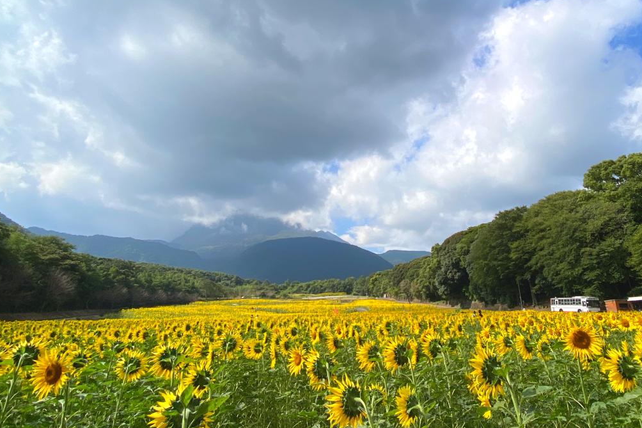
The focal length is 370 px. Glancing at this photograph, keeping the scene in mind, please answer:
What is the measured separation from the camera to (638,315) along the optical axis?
33.6 feet

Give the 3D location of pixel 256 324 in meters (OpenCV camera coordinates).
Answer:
(-1.97, 3.38, 11.69)

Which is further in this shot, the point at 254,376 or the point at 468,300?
the point at 468,300

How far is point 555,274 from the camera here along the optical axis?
43.9 meters

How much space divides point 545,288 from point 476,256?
10.6 meters

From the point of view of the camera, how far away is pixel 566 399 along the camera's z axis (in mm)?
4009

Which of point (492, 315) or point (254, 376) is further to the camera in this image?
point (492, 315)

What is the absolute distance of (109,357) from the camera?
19.2 feet

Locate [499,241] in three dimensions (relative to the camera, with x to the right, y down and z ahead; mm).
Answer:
(26617, 3998, 53340)

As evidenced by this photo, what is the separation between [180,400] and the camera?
2398 millimetres

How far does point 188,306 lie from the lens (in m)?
51.4

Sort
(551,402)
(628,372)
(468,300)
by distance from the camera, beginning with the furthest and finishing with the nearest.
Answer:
(468,300)
(551,402)
(628,372)

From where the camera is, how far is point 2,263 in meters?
41.3

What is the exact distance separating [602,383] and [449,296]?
73.1 metres

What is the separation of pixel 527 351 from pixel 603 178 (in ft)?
211

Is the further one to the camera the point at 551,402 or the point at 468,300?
the point at 468,300

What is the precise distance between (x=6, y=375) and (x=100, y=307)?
7000 cm

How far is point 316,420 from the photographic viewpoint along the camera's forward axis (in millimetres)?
5543

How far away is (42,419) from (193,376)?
2.06 m

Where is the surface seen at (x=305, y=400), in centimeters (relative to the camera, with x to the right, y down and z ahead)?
(-23, 300, 613)

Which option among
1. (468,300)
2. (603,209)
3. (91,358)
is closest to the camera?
(91,358)

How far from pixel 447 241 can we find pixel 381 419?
3156 inches

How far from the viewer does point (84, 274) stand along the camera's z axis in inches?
2311
